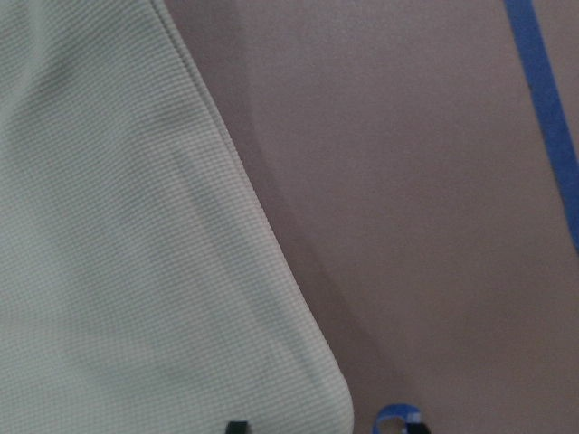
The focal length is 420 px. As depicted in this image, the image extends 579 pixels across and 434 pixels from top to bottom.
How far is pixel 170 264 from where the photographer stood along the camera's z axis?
171mm

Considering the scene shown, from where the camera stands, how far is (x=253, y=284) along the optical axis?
16.8 cm

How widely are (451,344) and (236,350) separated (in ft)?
0.28

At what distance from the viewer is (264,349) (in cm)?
16.4

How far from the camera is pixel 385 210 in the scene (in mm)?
168

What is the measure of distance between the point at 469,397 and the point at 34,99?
0.722 ft

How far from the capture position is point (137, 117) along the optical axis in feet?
0.56

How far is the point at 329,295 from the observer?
171 mm

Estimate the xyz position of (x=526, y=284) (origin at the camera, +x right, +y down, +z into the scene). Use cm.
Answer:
(9.2, 2.7, 16.3)

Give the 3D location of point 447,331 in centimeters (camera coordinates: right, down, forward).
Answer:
(6.3, 4.6, 16.7)

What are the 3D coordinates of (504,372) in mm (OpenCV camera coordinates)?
(85, 62, 165)

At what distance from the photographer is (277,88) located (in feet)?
0.56

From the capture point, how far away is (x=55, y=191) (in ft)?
0.59

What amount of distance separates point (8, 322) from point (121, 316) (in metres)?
0.05

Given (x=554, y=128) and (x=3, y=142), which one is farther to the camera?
(x=3, y=142)

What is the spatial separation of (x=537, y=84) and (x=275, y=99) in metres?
0.10

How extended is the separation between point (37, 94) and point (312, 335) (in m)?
0.15

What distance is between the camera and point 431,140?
0.17m

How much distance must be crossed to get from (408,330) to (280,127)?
9.7 cm
